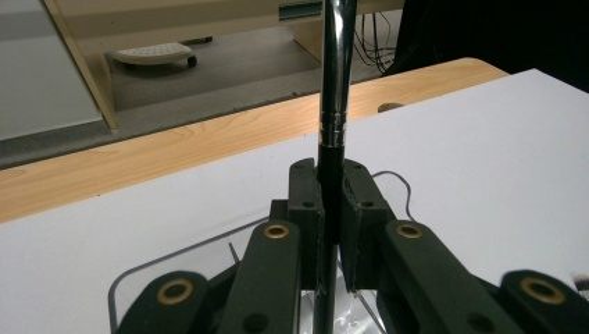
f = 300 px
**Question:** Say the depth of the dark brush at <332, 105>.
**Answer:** It's 87 millimetres away.

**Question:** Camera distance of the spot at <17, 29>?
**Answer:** I'd say 918 millimetres.

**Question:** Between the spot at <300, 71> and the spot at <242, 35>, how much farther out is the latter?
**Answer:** Around 321 millimetres deeper.

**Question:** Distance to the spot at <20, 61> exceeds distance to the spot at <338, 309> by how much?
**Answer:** The spot at <20, 61> is 775 millimetres farther back.

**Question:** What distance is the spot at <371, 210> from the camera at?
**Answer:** Depth: 77 millimetres.

